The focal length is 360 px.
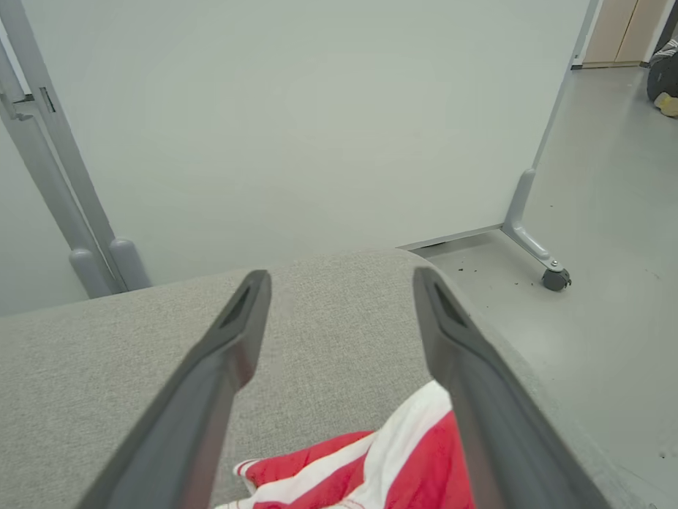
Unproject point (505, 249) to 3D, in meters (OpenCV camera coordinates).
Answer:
(0.478, -0.014, 1.039)

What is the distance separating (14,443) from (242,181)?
0.49m

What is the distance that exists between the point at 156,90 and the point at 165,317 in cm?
37.1

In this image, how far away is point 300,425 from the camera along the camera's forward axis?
24.5 cm

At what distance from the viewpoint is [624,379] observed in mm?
714

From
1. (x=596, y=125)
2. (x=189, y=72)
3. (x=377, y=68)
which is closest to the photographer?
(x=189, y=72)

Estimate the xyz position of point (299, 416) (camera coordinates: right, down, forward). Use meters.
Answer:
(-0.028, 0.113, 0.250)

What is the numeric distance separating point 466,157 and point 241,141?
0.49m

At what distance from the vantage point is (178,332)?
30.0 cm

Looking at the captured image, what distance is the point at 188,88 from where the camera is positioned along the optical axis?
52.1 cm

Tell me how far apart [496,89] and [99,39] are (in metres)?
0.69

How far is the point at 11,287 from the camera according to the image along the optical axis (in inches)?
22.84

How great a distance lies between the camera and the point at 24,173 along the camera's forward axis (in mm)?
496

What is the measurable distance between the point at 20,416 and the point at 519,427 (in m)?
0.31

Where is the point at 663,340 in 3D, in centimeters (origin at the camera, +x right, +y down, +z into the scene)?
(72.0, 19.2, 79.3)

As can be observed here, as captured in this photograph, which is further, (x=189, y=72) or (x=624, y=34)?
(x=624, y=34)

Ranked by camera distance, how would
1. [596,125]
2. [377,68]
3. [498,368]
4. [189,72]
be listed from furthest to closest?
[596,125], [377,68], [189,72], [498,368]

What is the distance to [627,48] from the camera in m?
2.95

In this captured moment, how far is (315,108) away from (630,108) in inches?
100.15

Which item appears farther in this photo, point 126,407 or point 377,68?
point 377,68

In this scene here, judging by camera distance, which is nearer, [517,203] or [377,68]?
[377,68]

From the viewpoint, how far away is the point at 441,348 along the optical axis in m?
0.09

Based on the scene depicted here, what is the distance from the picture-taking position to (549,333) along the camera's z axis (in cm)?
80.0
